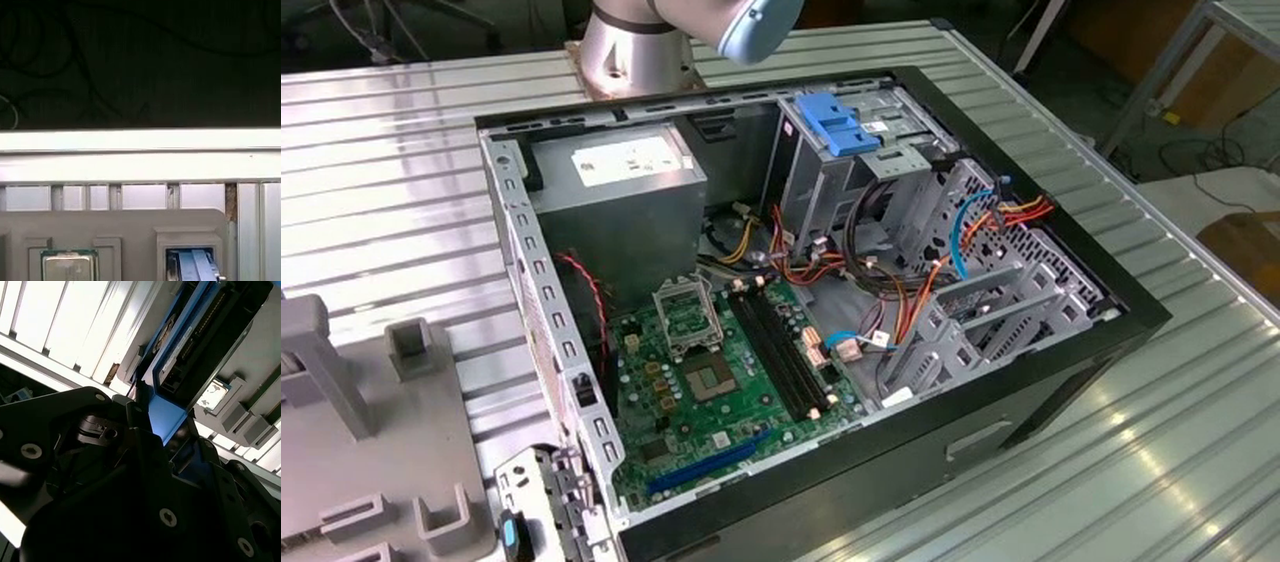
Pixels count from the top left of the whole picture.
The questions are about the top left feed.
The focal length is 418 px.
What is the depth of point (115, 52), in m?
1.106
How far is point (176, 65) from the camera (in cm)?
111.0
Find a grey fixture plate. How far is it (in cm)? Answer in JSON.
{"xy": [131, 228], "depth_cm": 27.8}
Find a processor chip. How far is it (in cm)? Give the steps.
Pixel: (70, 277)
Opposite edges: (41, 280), (97, 278)
Apparent size = sqrt((97 - 41)^2 + (280 - 278)^2) = 56 px
Physical size ≈ 3.6 cm
Distance = focal length * physical size / apparent size = 418 * 3.6 / 56 = 26.9 cm
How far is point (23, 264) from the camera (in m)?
0.268
